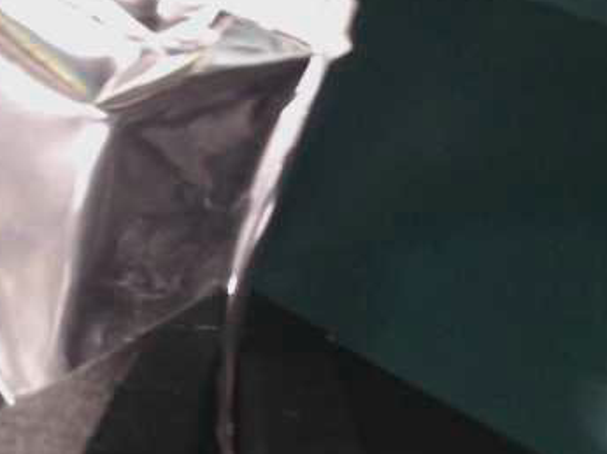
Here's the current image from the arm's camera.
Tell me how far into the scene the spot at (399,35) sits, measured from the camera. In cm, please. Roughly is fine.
roughly 16 centimetres
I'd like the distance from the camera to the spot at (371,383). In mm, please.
roughly 112 millimetres
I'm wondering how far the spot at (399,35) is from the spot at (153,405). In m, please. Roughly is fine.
roughly 0.08 metres
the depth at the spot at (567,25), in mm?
roughly 149 millimetres
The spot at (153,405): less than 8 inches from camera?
yes
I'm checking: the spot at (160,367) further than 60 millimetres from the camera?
yes
